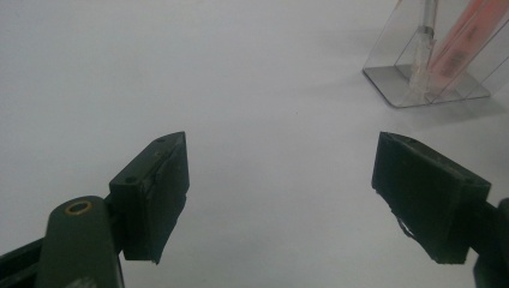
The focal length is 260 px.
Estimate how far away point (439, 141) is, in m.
0.215
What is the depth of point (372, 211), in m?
0.167
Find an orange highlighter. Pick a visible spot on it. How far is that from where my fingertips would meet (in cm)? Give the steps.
Where the fingertips would meet: at (277, 148), depth ≈ 11.2 cm
Orange highlighter: at (485, 12), depth ≈ 18.3 cm
Ahead = object depth - fingertip depth = 18.3 - 11.2 = 7.1 cm
Right of the fingertips ≈ 15.3 cm
Down from the fingertips ≈ -9.5 cm
Straight-line distance = √(ahead² + right² + down²) = √(7.1² + 15.3² + (-9.5)²) = 19.4 cm
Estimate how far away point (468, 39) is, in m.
0.195
